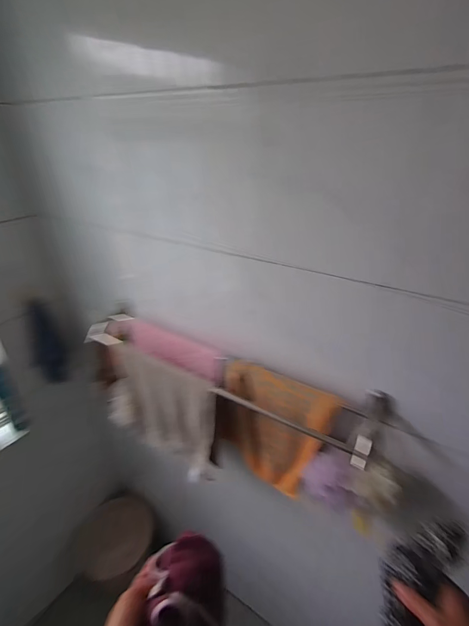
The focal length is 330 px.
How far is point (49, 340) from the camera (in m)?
1.181
